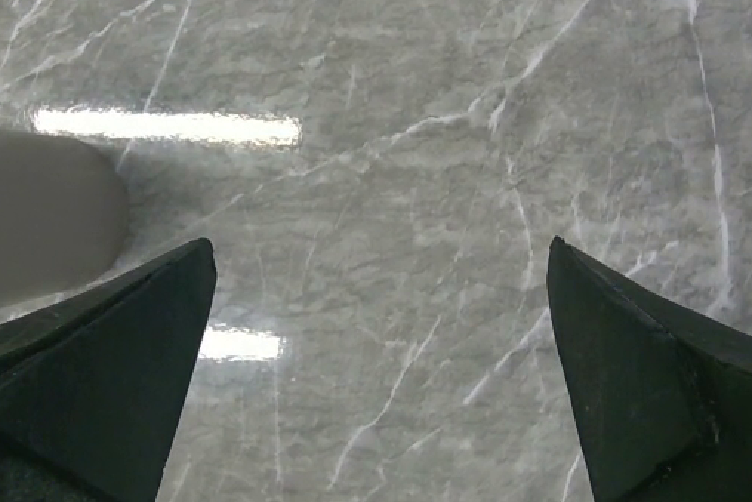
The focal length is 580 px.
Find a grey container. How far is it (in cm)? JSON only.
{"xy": [19, 213], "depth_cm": 28.6}
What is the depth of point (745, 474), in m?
0.064
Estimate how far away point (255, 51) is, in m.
0.383
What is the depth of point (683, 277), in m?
0.365
